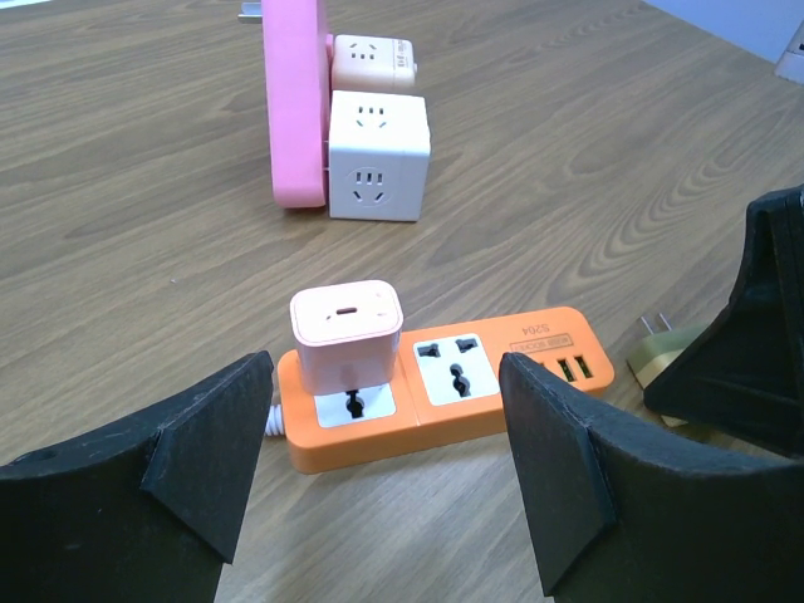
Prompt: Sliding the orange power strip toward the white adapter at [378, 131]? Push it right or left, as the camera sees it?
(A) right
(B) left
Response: B

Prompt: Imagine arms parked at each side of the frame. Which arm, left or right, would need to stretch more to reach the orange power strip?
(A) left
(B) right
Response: A

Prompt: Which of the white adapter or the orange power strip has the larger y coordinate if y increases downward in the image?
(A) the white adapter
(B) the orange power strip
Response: B

